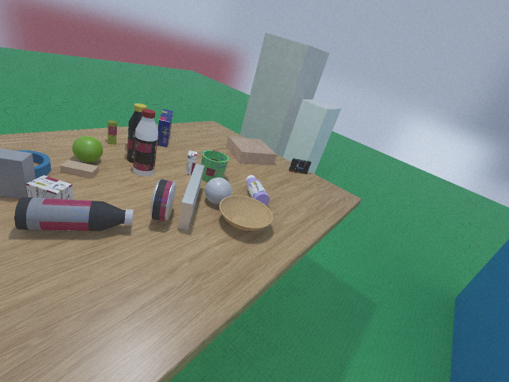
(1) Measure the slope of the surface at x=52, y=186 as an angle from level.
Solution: ~1 deg.
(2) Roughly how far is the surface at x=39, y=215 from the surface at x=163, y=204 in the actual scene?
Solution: ~19.6 cm.
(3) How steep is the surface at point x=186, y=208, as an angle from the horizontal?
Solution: ~90 deg.
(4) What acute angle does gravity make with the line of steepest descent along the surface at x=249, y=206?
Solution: ~46 deg.
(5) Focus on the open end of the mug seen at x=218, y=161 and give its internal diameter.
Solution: ~6.7 cm.
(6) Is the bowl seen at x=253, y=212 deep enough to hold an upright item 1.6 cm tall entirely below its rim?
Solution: Yes.
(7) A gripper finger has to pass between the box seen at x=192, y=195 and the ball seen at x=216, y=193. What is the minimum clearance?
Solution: ~1.5 cm.
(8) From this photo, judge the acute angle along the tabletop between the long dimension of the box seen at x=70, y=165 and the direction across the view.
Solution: ~2 deg.
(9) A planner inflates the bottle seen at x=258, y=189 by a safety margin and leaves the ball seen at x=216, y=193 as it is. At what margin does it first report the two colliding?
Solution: ~6.5 cm.
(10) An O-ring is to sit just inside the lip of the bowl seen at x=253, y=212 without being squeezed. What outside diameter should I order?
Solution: ~12.2 cm.
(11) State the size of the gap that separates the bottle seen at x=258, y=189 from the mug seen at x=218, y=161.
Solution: ~6.5 cm.
